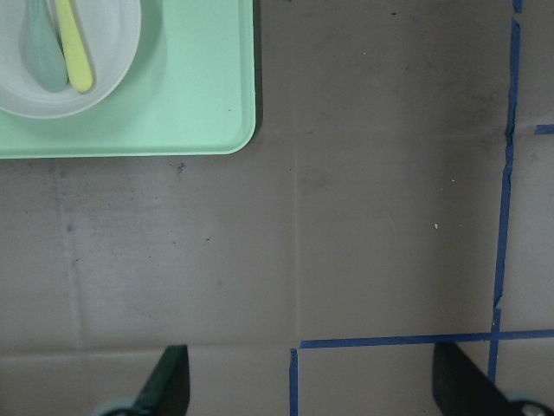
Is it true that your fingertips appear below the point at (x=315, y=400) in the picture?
No.
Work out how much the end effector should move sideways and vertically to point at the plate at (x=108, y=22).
7.1 in to the left and 8.4 in up should do it.
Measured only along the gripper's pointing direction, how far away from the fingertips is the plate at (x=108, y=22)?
About 10.3 in, forward only.
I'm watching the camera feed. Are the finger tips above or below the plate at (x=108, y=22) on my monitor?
The finger tips appear below the plate at (x=108, y=22) in the image.
